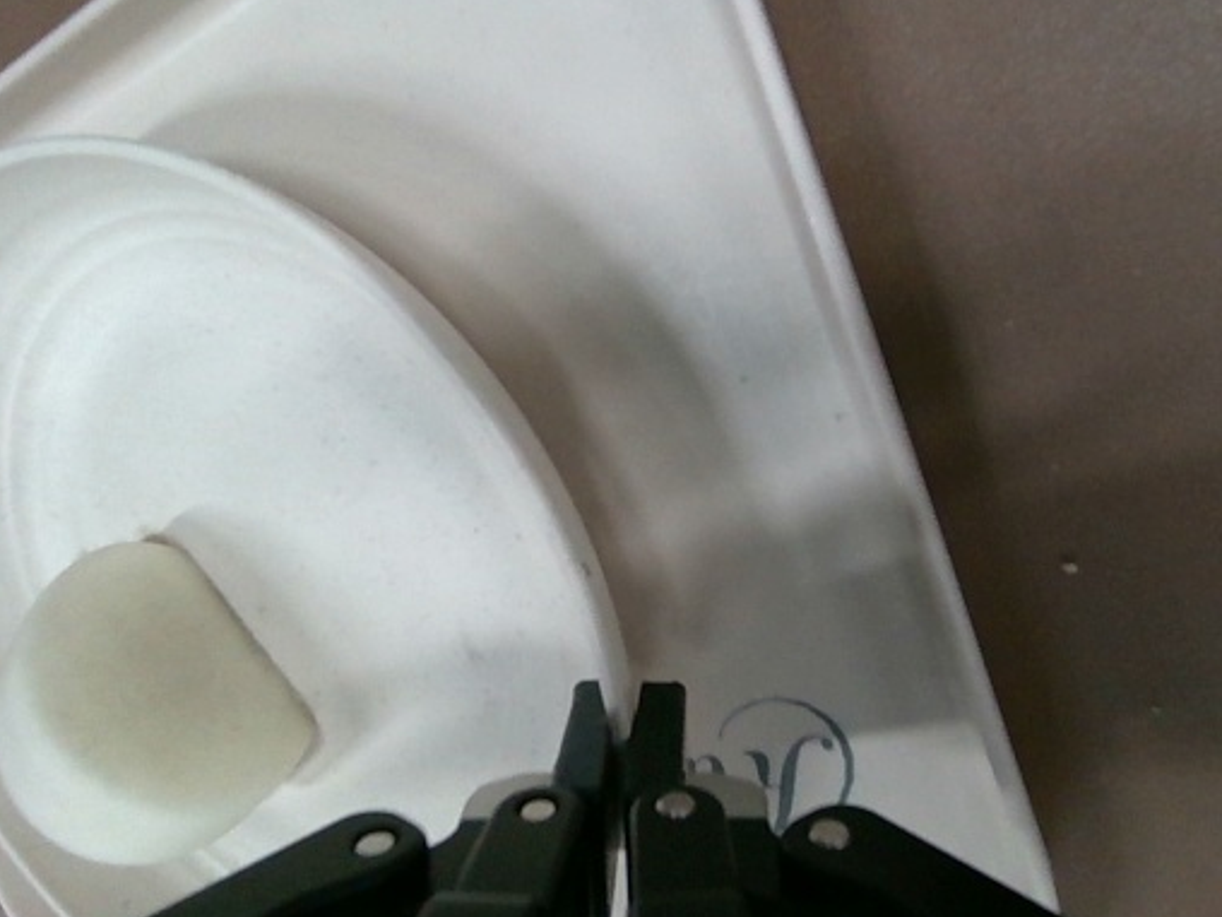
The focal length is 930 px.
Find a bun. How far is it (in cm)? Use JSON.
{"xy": [145, 706], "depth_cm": 18.5}
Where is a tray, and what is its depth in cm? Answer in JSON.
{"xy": [641, 150], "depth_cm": 14.2}
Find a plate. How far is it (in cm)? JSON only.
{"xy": [85, 210], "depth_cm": 17.5}
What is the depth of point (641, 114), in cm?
14.1
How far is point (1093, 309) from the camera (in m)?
0.126
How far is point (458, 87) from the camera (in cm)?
15.2
